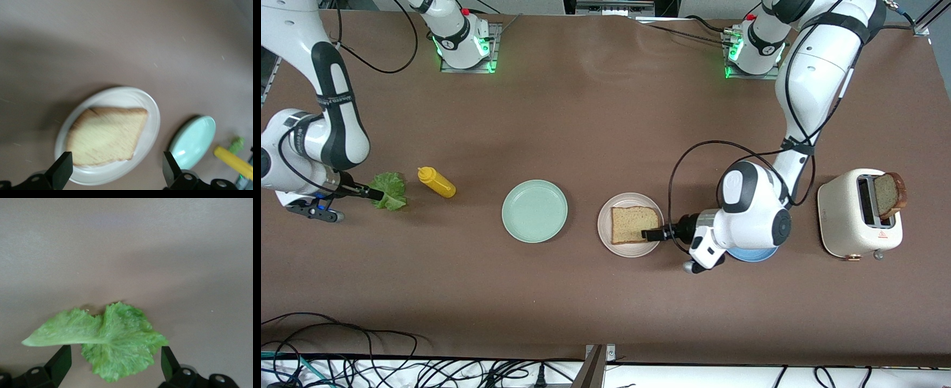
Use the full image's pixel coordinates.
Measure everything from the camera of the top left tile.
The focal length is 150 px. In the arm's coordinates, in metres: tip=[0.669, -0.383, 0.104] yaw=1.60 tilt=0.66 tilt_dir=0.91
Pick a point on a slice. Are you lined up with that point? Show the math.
Slice: pixel (104, 136)
Spot straight below the gripper: (88, 112)
Error right in the image ≈ 0.020 m
Error up in the image ≈ -0.056 m
Image right, in the arm's axes = (cos(yaw), sin(yaw)) = (cos(1.60), sin(1.60)) = (-0.029, 1.000)
Image up, in the arm's axes = (-sin(yaw), cos(yaw)) = (-1.000, -0.029)
Move = error right × image right + error up × image up = 0.020 × (-0.029, 1.000) + (-0.056) × (-1.000, -0.029) = (0.055, 0.022) m
Goal = tip + move = (0.669, -0.383) + (0.055, 0.022) = (0.724, -0.361) m
Length of the move = √(0.055² + 0.022²) = 0.059 m
Lined up (within 0.02 m)? 0.059 ≥ 0.02, so no
